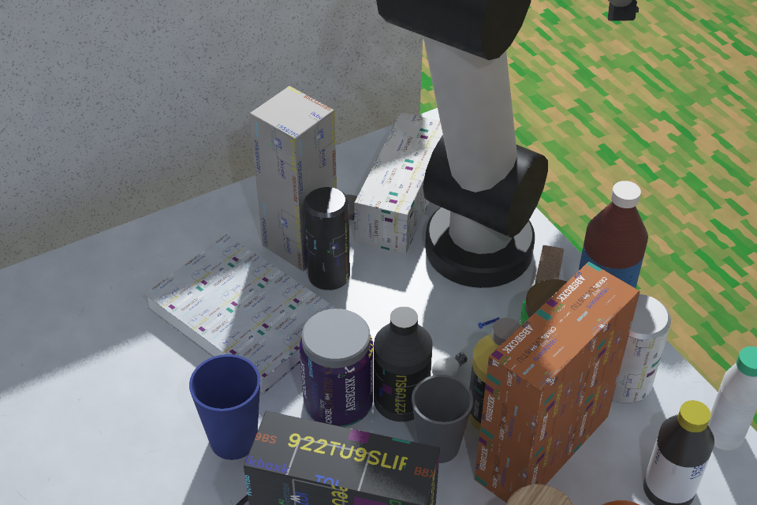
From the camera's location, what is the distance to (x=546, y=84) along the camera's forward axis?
9.522ft

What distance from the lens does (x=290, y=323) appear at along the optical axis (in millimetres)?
1336

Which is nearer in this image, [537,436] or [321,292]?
[537,436]

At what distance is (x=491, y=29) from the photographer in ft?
3.40

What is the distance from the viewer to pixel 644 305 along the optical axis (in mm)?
1231

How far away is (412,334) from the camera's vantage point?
3.914 feet

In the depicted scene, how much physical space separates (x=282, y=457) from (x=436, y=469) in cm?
13.7

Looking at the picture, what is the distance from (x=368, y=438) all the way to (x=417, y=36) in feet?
2.65

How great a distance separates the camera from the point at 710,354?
7.481ft

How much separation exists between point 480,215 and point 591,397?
272 mm

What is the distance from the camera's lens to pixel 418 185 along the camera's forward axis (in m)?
1.44

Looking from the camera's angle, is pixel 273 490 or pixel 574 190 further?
pixel 574 190

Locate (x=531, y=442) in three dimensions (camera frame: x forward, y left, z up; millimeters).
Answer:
(1096, -149, -185)

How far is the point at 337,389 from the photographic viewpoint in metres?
1.21

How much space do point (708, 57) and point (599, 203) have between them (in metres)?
0.67

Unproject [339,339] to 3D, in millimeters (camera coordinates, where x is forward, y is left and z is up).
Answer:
(1196, 42, -93)

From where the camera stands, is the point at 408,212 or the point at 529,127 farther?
the point at 529,127
